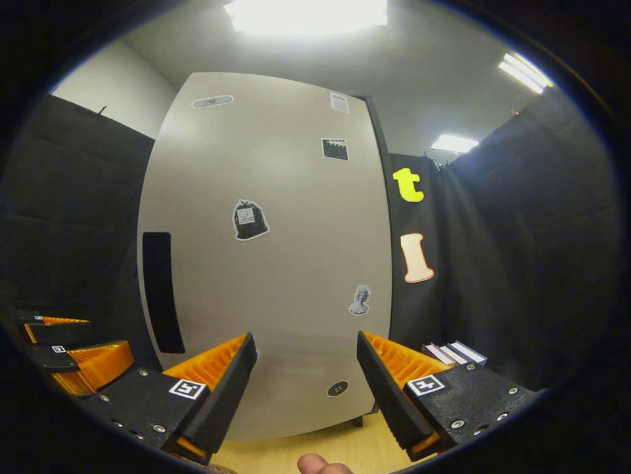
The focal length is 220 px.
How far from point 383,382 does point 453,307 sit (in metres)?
0.973

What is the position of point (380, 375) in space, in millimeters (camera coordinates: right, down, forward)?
(35, 81, 83)

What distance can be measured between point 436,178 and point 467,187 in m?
0.280

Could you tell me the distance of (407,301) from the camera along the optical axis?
84.5cm

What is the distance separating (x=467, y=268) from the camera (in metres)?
0.784

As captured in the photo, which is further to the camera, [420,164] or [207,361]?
[420,164]

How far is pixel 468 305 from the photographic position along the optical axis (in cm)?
70.7

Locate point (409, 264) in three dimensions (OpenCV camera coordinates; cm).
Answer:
(44.9, 14.7, 91.4)

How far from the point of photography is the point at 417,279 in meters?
0.879

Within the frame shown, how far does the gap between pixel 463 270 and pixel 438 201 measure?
498 millimetres

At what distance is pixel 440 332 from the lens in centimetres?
77.1

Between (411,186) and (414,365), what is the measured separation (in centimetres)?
124.3

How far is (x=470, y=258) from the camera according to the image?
791mm

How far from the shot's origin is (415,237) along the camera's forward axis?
38.45 inches

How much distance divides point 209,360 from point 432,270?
1025 mm

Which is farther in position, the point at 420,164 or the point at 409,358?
the point at 420,164

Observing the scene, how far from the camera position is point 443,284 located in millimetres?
861

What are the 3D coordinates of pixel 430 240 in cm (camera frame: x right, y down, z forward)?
(59.2, 1.8, 96.5)

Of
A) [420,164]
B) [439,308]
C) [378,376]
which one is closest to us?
[378,376]

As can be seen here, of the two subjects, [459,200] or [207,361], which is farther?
[459,200]

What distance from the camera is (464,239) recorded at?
854mm

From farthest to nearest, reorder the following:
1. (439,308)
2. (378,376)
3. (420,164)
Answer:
(420,164), (439,308), (378,376)

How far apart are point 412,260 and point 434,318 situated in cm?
34.1
